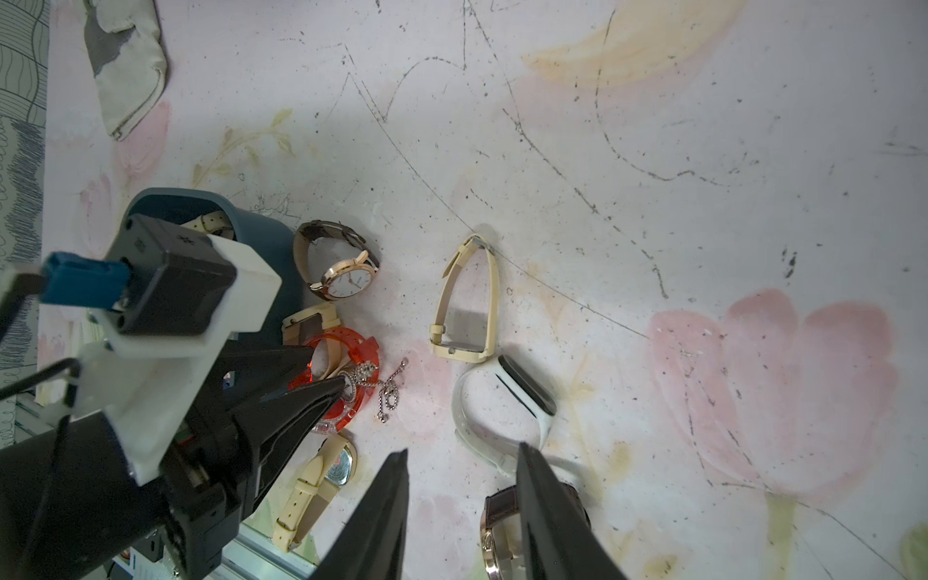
Q: Relative to the gripper, how far over to the left or right is the brown leather watch at (x=349, y=276) (centimetres)? Answer in JSON. Count right as positive.
A: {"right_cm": -8.3}
Q: Quick check: fingertips to the brown leather watch at (x=349, y=276), along the approach axis, how far (centimetres)? Answer in JSON.
A: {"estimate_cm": 15.4}
Q: how much do we shift the wrist sideways to center the fingers on the cream-strap watch at (x=449, y=349)
Give it in centimetres. Answer in JSON. Count right as positive.
A: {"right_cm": -0.7}
Q: In gripper-forward terms, how far away is the cream-strap watch at (x=449, y=349) from the tips (centimetres)? Answer in JSON.
A: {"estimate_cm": 10.1}
